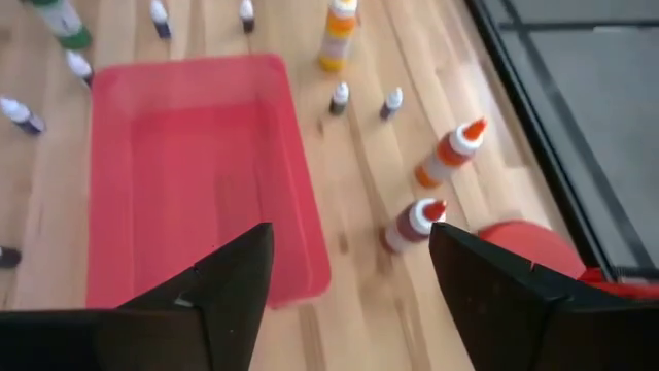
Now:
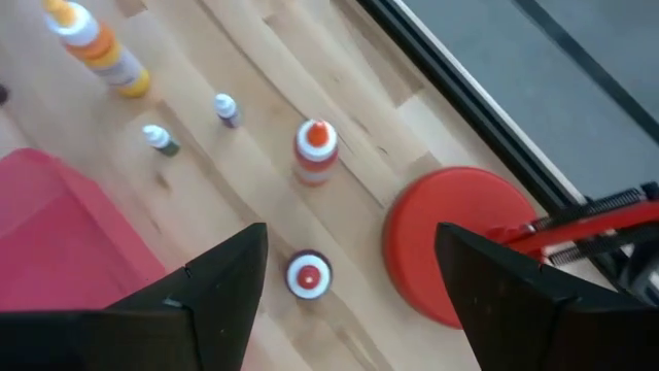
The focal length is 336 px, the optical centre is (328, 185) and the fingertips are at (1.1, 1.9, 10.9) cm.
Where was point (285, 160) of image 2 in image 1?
[410, 162]
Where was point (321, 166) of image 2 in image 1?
[457, 160]
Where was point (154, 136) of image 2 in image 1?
[343, 91]
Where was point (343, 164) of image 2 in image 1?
[452, 185]
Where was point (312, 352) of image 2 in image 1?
[370, 306]
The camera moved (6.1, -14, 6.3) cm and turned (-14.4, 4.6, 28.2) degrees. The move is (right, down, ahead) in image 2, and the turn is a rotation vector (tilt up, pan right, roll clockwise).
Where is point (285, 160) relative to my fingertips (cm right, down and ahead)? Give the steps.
In image 1: (410, 162)
Lens distortion: small
With the camera's turn undone = (410, 162) rotated by (14.4, -4.6, -28.2) degrees = (344, 46)
Parallax in y = 46 - 160 = -114 px
Pixels from centre = 46 - 185 = -139 px
Depth = (focal length * move down - pixels from centre * move ahead) / parallax = (336 * (-14) - (-139) * 6.3) / (-114) = (-4704 - (-875.7)) / (-114) = -3828.3 / (-114) = 33.6 cm
Right of the camera = (x - centre x) * depth / focal length = (285 - 328) * 33.6 / 336 = -4.3 cm
Down from the camera = (y - centre y) * depth / focal length = (160 - 185) * 33.6 / 336 = -2.5 cm
From the fingertips = (right, down, depth) - fingertips = (-4.3, -2.5, 33.6) - (1.1, 1.9, 10.9) = (-5.4, -4.4, 22.7) cm
If I closed now, would that point be between the fingertips? no
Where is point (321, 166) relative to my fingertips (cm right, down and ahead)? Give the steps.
In image 1: (457, 160)
Lens distortion: small
With the camera's turn undone = (457, 160) rotated by (14.4, -4.6, -28.2) degrees = (387, 21)
Parallax in y = 21 - 166 = -145 px
Pixels from centre = 21 - 185 = -164 px
Depth = (focal length * move down - pixels from centre * move ahead) / parallax = (336 * (-14) - (-164) * 6.3) / (-145) = (-4704 - (-1033.2)) / (-145) = -3670.8 / (-145) = 25.3 cm
Right of the camera = (x - centre x) * depth / focal length = (321 - 328) * 25.3 / 336 = -0.5 cm
Down from the camera = (y - centre y) * depth / focal length = (166 - 185) * 25.3 / 336 = -1.4 cm
From the fingertips = (right, down, depth) - fingertips = (-0.5, -1.4, 25.3) - (1.1, 1.9, 10.9) = (-1.6, -3.3, 14.4) cm
If I closed now, would that point be between the fingertips? no
